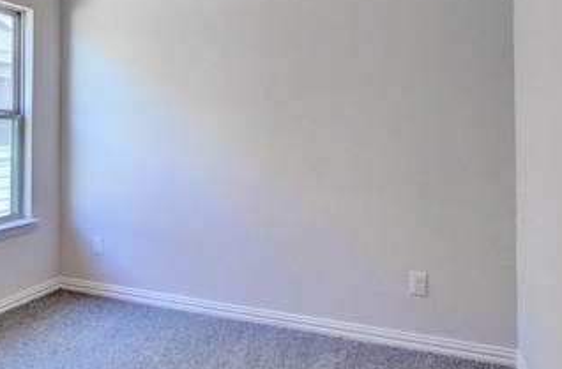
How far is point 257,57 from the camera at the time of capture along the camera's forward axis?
9.91 feet

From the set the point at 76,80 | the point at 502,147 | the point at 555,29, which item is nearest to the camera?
the point at 555,29

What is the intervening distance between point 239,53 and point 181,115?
523 mm

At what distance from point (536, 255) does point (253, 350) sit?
1355 mm

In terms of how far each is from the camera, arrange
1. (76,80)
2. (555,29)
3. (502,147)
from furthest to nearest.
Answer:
(76,80) → (502,147) → (555,29)

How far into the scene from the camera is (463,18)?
2.69m

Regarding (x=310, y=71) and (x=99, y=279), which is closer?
(x=310, y=71)

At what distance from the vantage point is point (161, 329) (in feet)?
9.86

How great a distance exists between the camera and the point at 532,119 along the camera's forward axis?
7.50 feet

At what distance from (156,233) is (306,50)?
1450 millimetres

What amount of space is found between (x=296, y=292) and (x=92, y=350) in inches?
44.5

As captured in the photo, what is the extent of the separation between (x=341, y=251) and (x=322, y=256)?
0.11 metres

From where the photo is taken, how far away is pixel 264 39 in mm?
2996

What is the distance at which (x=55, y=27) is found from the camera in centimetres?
332

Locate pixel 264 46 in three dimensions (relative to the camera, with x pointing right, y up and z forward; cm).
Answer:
(-10, 79, 300)

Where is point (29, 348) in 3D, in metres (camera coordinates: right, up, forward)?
(-1.28, -0.83, 2.64)

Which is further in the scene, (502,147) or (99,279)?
(99,279)

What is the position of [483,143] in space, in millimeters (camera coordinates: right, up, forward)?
(936, 211, 2743)

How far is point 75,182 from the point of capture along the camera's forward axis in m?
3.47

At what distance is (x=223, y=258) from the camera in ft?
10.6

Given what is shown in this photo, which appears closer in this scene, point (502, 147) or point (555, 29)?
point (555, 29)

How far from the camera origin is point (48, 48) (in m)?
3.28

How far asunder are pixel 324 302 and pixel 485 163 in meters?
1.09
